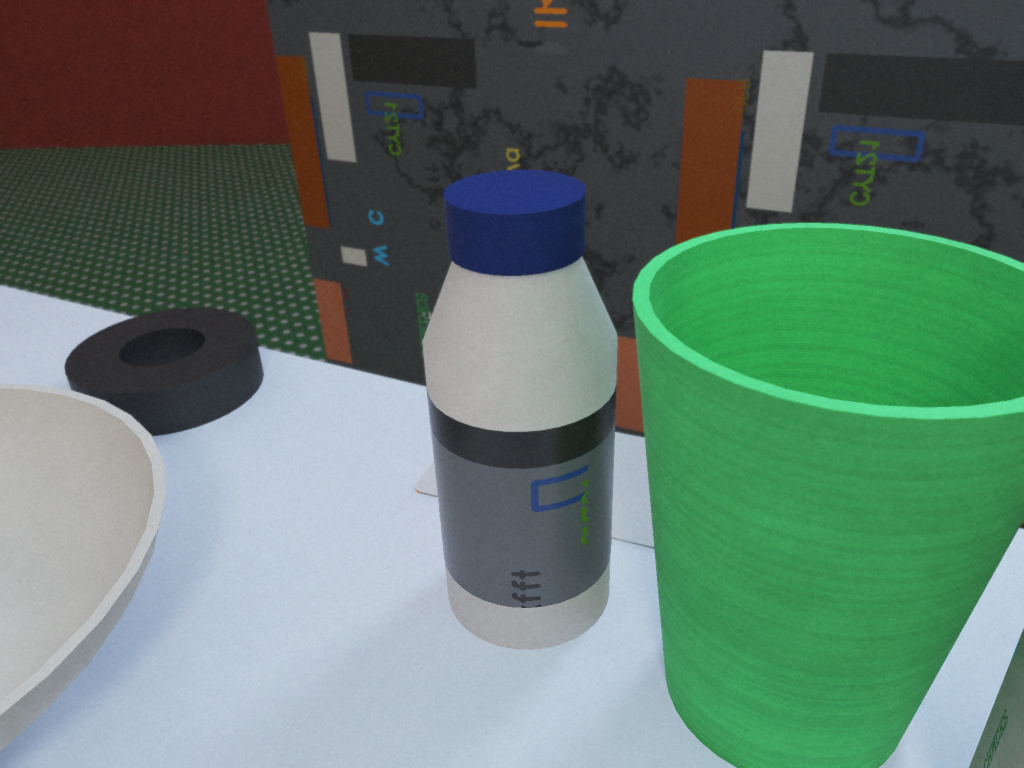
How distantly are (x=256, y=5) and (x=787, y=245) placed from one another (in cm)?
354.8

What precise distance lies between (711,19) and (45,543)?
477 mm

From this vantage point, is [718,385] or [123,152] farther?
[123,152]

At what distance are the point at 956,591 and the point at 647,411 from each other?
6.1cm

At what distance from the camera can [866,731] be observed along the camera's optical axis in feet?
0.546

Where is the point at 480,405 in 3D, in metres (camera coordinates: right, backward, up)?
(-0.007, -0.178, -0.005)

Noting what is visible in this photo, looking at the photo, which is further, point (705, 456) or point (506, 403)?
point (506, 403)

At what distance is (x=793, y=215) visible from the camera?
563 millimetres

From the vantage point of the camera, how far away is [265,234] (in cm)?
257.2

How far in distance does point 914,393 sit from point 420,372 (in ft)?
2.072

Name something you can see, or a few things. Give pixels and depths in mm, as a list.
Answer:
- bottle (522, 411): 177 mm

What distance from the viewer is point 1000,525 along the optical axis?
0.444 ft

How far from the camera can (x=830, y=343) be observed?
191 mm

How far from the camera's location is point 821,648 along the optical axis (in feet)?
0.492

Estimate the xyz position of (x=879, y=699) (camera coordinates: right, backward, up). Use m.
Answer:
(0.071, -0.160, -0.061)

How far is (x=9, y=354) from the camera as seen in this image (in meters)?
0.367

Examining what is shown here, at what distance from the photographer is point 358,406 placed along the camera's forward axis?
0.319 metres

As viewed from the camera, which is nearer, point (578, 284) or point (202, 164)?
point (578, 284)
